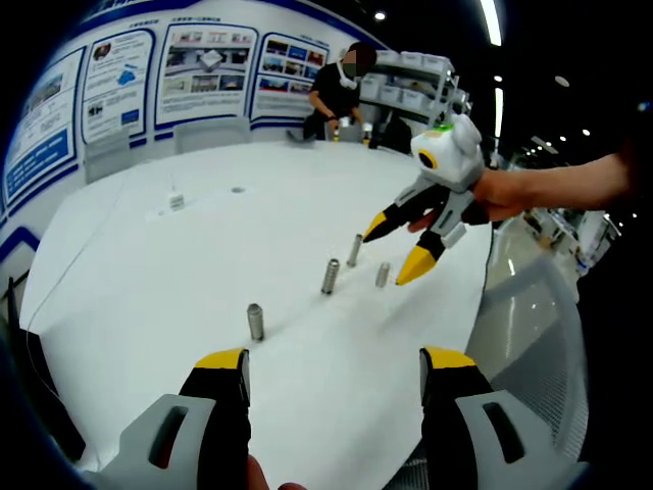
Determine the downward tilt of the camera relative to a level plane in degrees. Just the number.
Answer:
35
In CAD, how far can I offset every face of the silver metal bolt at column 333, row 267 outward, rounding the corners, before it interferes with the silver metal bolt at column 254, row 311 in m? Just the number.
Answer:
0.104
